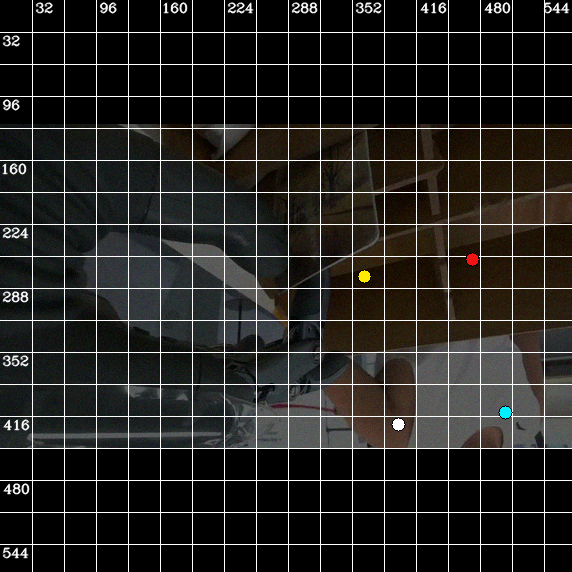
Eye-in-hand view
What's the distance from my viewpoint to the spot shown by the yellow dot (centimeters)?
21.6

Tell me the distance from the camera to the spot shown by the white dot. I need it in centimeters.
64.4

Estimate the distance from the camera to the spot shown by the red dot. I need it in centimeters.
18.6

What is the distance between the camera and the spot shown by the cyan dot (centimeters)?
66.7

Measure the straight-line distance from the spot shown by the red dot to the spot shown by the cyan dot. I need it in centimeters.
68.8

